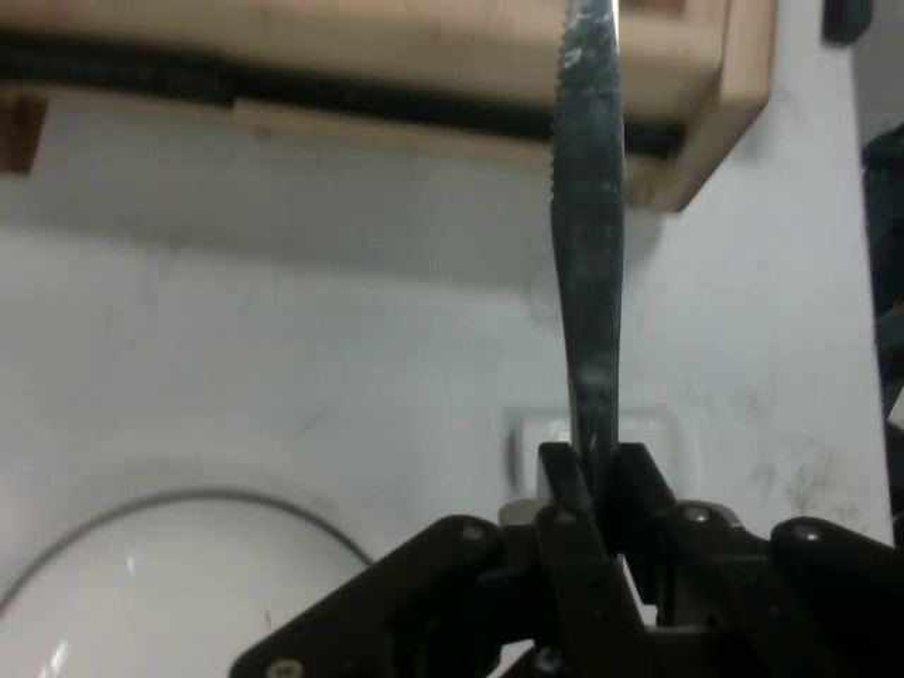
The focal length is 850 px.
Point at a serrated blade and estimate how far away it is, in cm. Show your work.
Position in the image: (588, 123)
Edges: (554, 250), (622, 250)
Size in the image = 622 - 554 = 68 px
Real size ~ 1.4 cm
Distance from the camera = focal length * real size / size in the image = 850 * 1.4 / 68 = 17.5 cm
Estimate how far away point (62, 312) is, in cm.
38.7
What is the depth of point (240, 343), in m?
0.386
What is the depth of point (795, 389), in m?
0.388
